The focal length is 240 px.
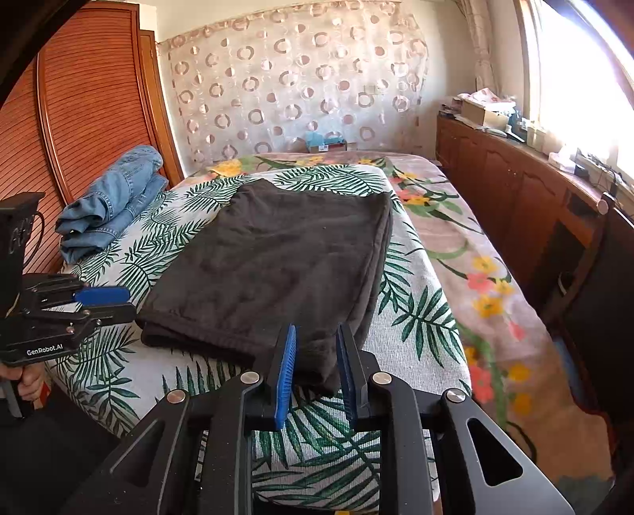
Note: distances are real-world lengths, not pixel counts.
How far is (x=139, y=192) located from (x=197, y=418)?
0.52 m

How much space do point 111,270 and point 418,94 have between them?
2.25 meters

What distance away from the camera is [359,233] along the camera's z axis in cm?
26.8

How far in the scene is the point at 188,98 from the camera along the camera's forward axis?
1599 millimetres

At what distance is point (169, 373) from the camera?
0.532ft

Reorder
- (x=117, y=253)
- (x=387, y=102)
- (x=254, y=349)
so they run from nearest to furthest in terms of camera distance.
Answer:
(x=254, y=349) → (x=117, y=253) → (x=387, y=102)

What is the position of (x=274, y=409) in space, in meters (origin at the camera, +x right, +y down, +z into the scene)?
(-0.012, 0.042, 0.066)

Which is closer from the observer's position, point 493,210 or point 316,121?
point 493,210

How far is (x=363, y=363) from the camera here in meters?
0.09

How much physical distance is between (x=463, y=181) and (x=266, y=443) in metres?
1.87

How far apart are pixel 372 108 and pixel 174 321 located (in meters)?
2.11

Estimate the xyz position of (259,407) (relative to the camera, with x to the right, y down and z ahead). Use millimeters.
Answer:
(-17, 42, 67)

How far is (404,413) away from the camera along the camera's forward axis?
2.33 inches

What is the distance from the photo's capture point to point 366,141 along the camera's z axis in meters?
1.84

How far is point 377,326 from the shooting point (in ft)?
0.59

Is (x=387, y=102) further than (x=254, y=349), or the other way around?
(x=387, y=102)

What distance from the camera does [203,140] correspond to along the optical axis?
1893 millimetres

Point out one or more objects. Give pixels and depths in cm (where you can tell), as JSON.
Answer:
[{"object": "pants", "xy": [277, 253], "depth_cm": 24.7}, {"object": "slatted wooden panel", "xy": [79, 119]}]
